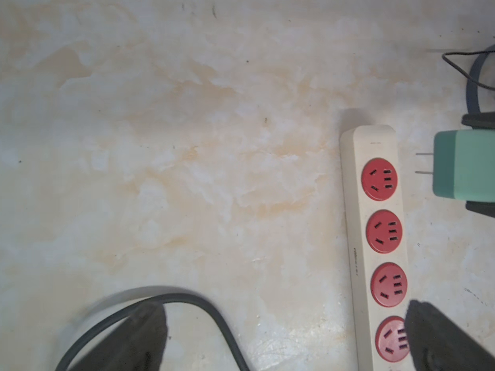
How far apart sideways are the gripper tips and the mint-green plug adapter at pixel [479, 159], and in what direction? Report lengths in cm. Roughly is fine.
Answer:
Around 11 cm right.
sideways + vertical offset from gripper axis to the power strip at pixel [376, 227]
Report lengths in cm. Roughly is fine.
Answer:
The gripper should go 9 cm right and 7 cm down.
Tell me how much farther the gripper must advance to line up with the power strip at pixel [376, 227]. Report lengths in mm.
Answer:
Estimated 126 mm.
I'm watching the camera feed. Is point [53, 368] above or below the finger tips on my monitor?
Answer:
Point [53, 368] appears below the finger tips in the image.
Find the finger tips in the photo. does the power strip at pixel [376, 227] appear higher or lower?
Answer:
In the photo, the power strip at pixel [376, 227] appears higher than the finger tips.
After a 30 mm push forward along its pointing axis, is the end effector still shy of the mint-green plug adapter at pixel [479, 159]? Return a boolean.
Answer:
True
